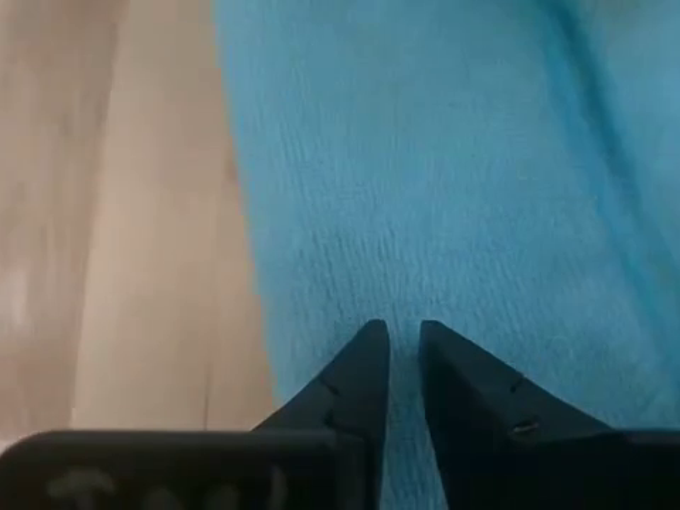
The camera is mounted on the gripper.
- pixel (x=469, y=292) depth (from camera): 13.1 cm
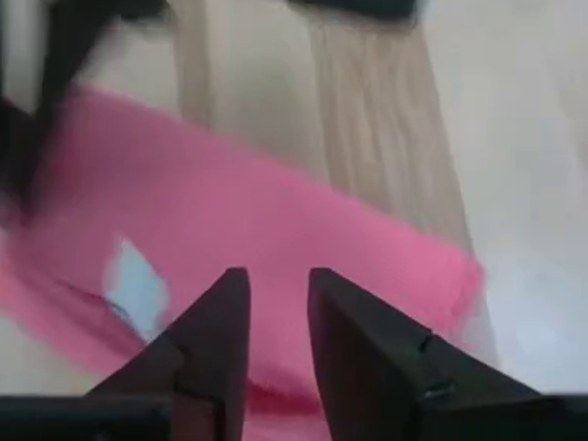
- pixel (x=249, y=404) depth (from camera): 18.3 cm
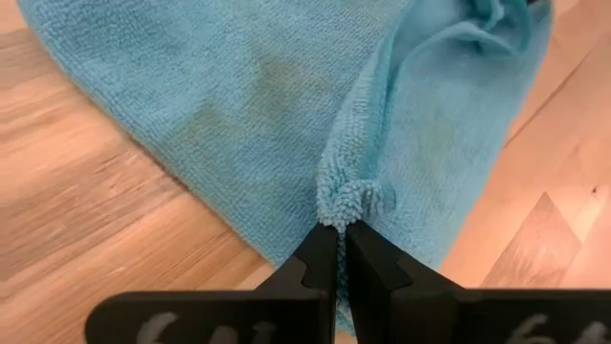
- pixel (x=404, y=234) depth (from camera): 14.6 cm
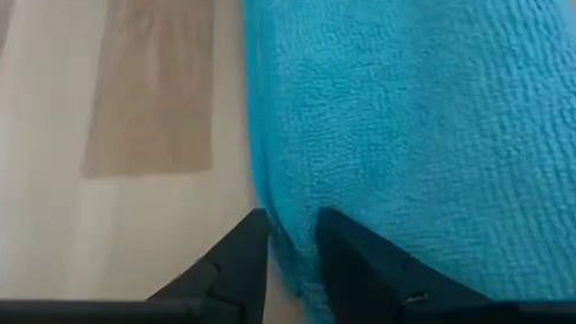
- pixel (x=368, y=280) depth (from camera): 7.2 cm
